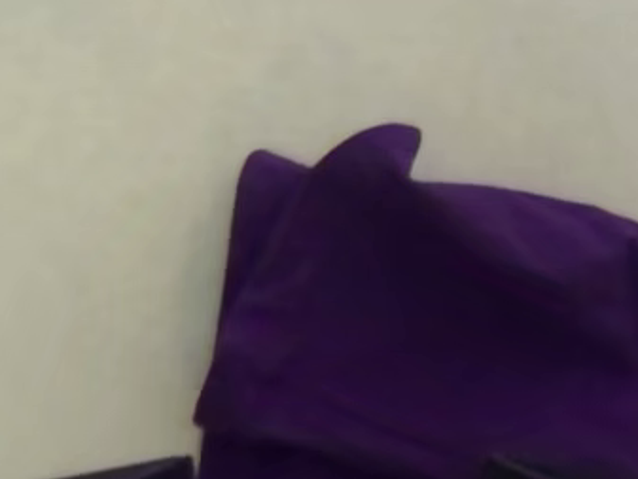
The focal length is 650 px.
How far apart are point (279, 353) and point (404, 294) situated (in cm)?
4.6

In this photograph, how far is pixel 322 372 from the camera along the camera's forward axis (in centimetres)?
20.2

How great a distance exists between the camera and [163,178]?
0.786 ft

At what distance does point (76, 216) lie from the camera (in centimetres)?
22.8

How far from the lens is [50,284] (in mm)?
219

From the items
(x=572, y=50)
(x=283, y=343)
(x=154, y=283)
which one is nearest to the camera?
(x=283, y=343)

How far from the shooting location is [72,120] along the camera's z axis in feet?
0.781

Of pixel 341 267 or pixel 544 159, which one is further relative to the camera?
pixel 544 159

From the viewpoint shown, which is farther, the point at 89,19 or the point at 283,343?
the point at 89,19

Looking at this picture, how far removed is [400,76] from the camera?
10.85 inches

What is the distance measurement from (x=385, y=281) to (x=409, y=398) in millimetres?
39

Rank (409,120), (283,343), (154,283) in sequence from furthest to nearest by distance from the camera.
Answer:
(409,120)
(154,283)
(283,343)

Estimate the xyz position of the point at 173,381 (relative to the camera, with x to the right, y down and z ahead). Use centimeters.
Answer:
(-5.1, 4.9, 21.9)

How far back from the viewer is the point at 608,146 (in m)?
0.293

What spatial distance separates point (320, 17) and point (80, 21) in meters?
0.103

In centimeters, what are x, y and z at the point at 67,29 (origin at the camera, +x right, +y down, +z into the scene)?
(-10.4, -8.9, 24.8)

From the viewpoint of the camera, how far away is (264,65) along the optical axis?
26.2cm

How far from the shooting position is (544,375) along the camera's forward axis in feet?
0.735

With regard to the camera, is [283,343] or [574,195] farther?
[574,195]

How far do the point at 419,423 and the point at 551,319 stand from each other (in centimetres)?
6.2

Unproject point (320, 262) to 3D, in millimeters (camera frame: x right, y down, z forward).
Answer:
(1, 7, 208)

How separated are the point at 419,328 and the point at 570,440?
73 mm

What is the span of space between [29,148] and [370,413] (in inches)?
6.25
